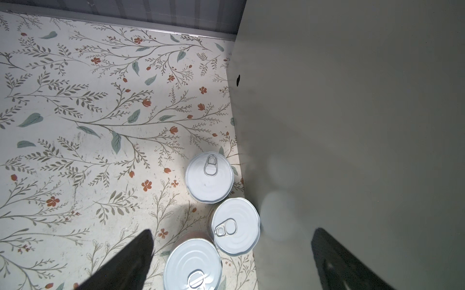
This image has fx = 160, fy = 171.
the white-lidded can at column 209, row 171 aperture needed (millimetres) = 73
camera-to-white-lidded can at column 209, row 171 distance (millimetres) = 254
